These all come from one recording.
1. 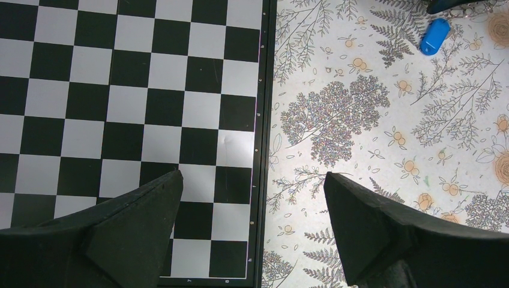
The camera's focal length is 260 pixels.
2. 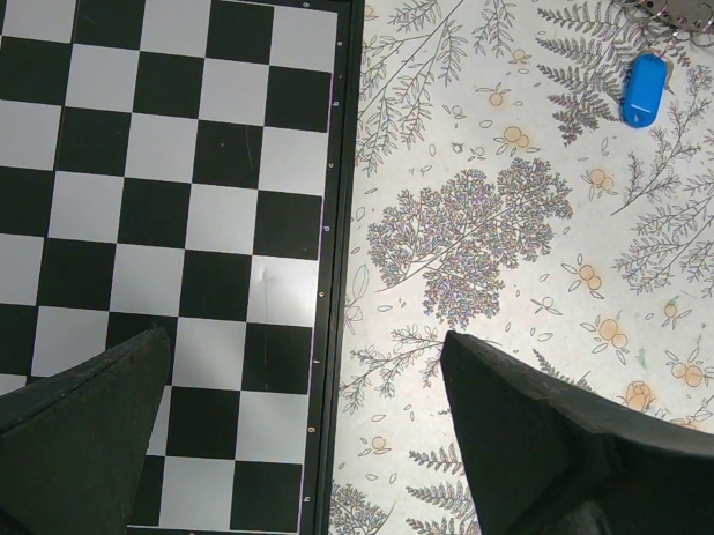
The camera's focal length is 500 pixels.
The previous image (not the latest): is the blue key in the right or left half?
Right

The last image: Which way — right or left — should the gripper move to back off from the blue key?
Left

